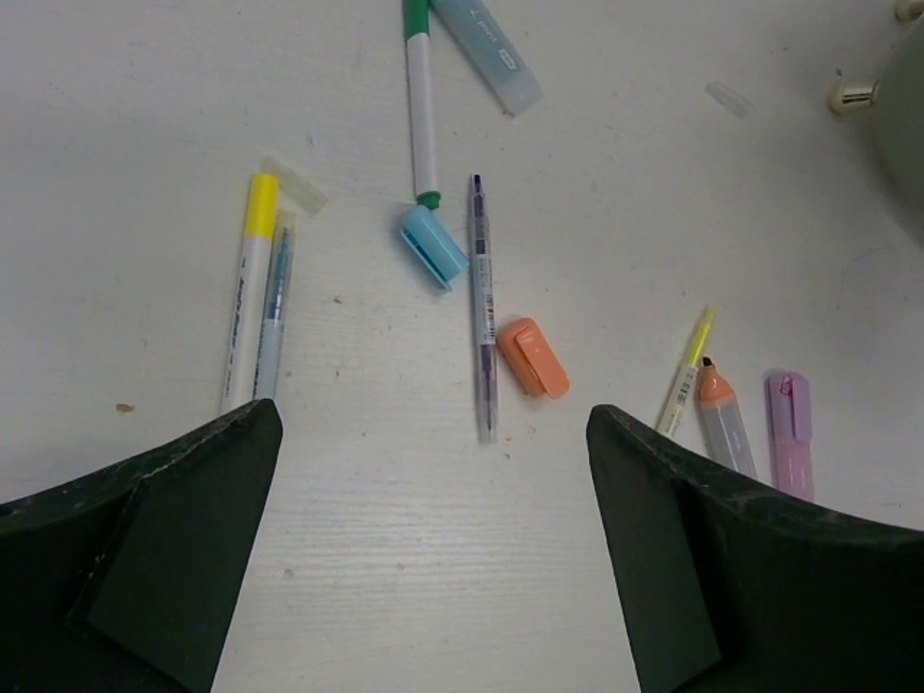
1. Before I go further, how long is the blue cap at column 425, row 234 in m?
0.039
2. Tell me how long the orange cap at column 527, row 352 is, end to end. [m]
0.045
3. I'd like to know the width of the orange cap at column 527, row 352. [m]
0.023
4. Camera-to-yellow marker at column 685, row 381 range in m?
0.351
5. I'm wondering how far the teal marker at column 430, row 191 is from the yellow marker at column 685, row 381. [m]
0.195
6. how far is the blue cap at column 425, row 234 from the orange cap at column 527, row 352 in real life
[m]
0.081
